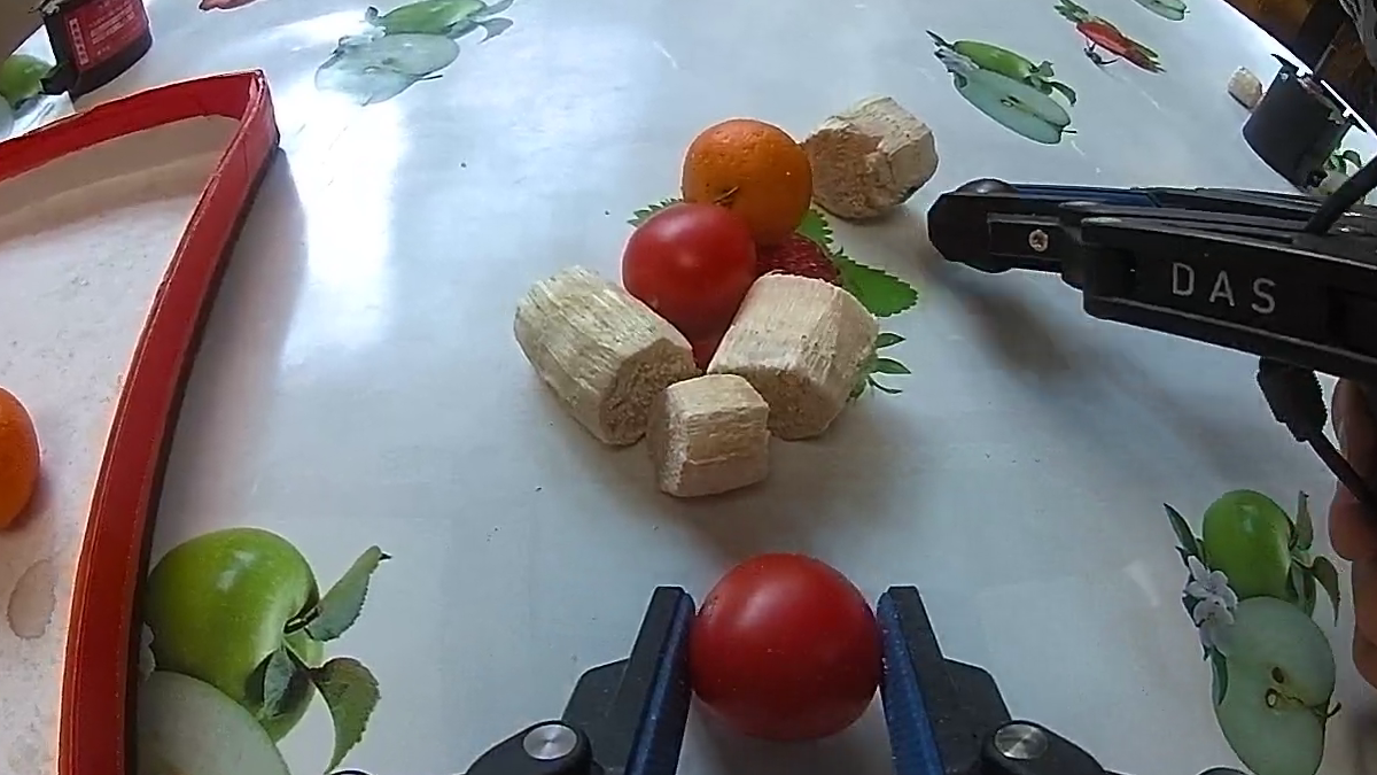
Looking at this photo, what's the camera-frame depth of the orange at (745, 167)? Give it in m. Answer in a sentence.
The orange at (745, 167) lies at roughly 0.171 m from the camera.
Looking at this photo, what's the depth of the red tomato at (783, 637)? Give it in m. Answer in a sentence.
The red tomato at (783, 637) lies at roughly 0.105 m from the camera.
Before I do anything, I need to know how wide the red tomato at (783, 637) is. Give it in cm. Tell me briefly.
The red tomato at (783, 637) is approximately 3.1 cm in width.
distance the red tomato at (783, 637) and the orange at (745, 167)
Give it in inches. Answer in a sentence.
The estimated distance from the orange at (745, 167) to the red tomato at (783, 637) is 4.7 in.
